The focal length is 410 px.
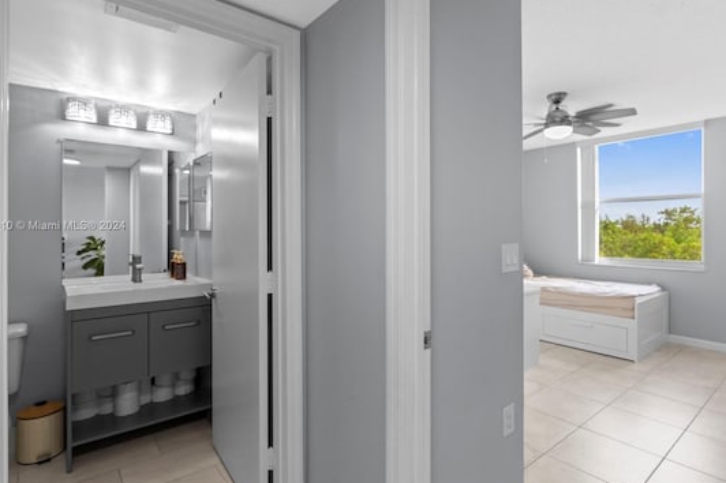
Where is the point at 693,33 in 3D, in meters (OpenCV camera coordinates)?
(1.96, -1.23, 2.29)

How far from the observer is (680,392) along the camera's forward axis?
10.5 feet

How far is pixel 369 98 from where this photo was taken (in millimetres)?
1502

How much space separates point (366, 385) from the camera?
157cm

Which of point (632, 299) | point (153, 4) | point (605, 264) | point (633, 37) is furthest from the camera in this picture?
point (605, 264)

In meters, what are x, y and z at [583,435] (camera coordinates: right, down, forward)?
(1.40, 1.23, 2.58)

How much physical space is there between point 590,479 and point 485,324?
1.25 meters

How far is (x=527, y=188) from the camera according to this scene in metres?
5.85

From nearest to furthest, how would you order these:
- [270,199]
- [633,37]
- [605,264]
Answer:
[270,199], [633,37], [605,264]

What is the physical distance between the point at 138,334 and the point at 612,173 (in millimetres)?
5331

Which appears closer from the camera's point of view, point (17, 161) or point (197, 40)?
point (197, 40)

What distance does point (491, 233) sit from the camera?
66.3 inches

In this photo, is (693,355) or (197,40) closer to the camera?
(197,40)

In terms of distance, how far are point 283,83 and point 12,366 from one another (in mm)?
2173

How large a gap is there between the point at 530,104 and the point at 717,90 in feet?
4.90

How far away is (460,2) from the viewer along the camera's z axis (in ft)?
5.05

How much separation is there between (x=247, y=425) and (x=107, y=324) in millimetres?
1120

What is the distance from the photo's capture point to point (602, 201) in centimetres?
514

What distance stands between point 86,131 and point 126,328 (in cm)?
143

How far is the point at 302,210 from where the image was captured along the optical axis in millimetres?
1904

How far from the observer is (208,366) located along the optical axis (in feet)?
10.00

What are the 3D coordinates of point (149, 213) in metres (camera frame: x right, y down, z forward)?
(-1.64, -0.22, 3.28)
